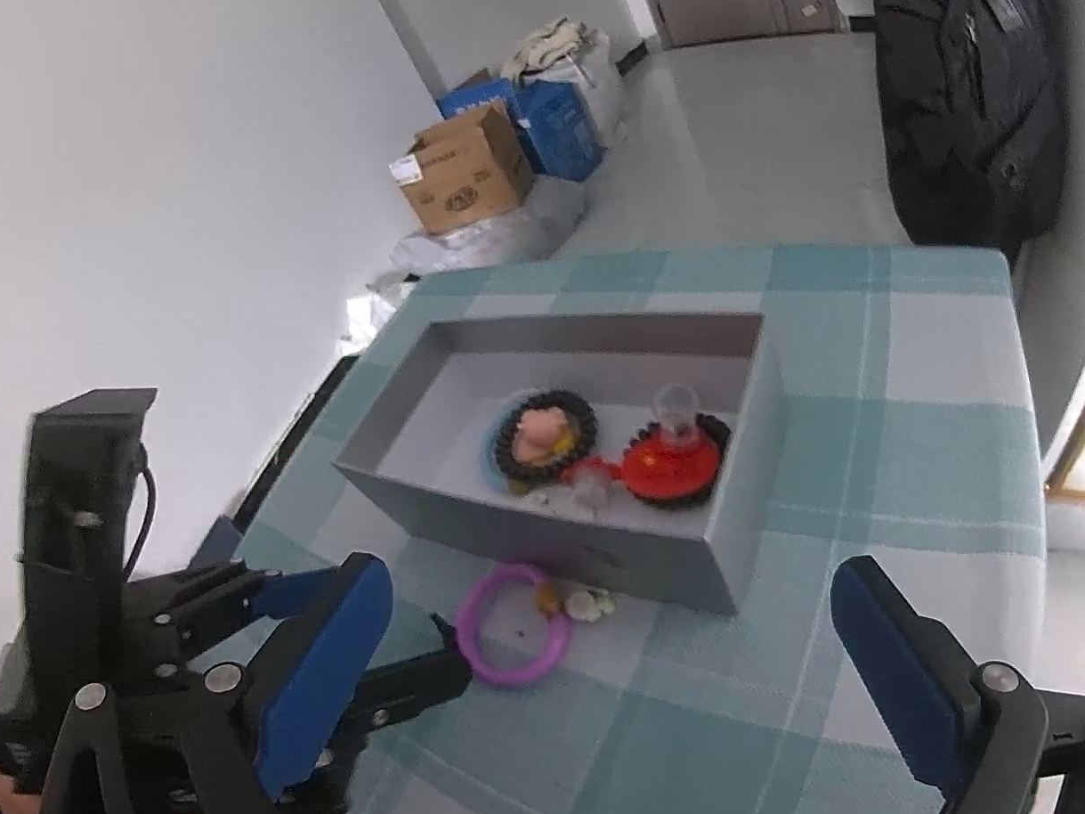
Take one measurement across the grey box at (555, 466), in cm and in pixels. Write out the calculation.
Actual size ≈ 10.9 cm
Edges: (534, 562), (589, 315)
Size in the image = √((589 - 534)² + (562 - 315)²) = 253 px
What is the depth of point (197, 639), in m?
0.147
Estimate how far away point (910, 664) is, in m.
0.072
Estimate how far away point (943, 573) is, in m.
0.168
